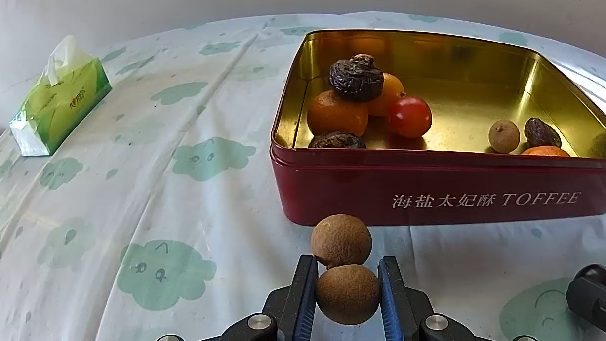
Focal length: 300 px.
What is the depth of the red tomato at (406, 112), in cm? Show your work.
Real size ≈ 2.9 cm
Edges: (397, 100), (423, 134)
Size in the image = √((423 - 397)² + (134 - 100)²) = 43 px
Depth = focal length · real size / size in the image = 300 · 2.9 / 43 = 20.2 cm
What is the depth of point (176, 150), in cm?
21.0
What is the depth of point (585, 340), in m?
0.11
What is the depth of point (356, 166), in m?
0.13
